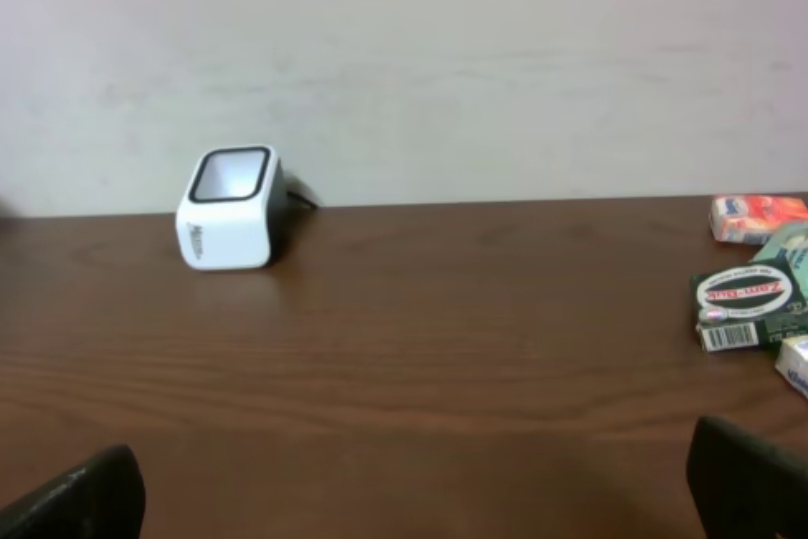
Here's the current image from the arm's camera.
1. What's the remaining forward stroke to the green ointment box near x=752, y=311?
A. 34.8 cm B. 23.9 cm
B
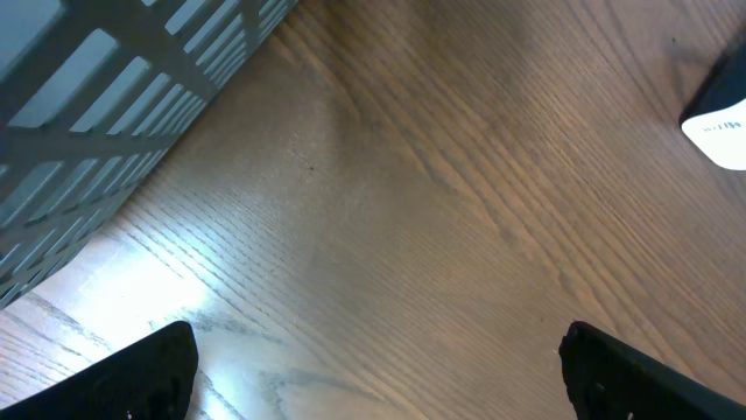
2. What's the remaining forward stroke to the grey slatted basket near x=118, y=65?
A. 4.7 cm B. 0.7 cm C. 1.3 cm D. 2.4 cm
A
